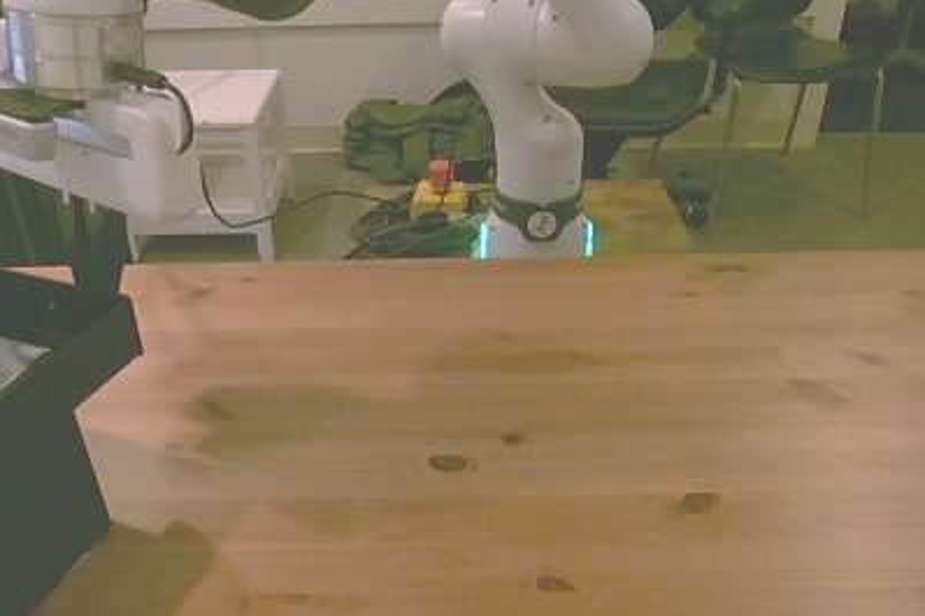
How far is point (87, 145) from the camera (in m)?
0.605
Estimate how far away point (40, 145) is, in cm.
63.4
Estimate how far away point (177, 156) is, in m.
0.578
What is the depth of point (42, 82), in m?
0.574
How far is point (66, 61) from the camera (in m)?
0.568
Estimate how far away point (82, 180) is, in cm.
61.9
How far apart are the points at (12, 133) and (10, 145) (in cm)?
1.0
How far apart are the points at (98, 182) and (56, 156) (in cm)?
4.5
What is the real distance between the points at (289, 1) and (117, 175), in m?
0.159
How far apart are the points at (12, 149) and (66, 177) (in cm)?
6.1
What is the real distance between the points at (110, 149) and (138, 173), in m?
0.028
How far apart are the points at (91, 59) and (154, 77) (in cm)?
4.4
